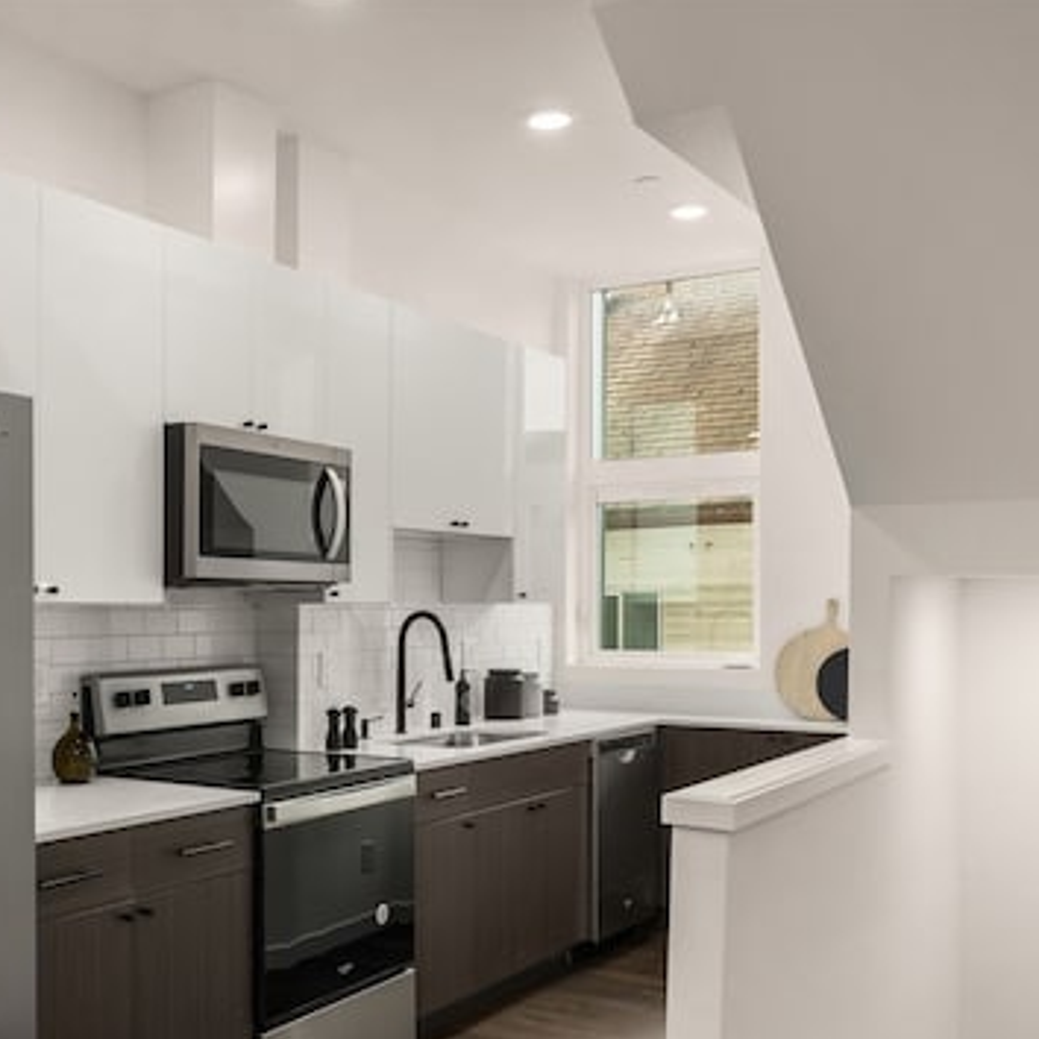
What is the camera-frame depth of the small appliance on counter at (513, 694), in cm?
557.8
